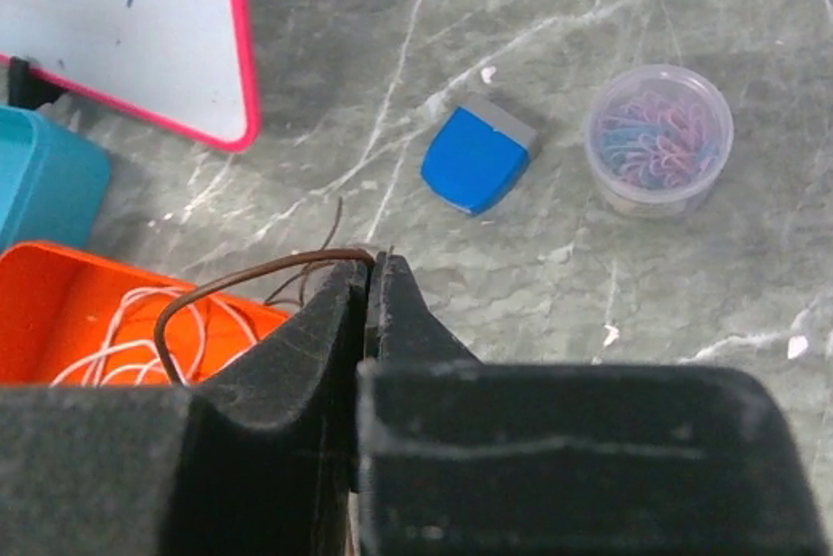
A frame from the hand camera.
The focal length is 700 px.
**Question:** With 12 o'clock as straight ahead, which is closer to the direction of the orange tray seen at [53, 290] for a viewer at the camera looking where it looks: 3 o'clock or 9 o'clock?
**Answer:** 9 o'clock

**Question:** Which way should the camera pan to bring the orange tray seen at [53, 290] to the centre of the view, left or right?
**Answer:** left

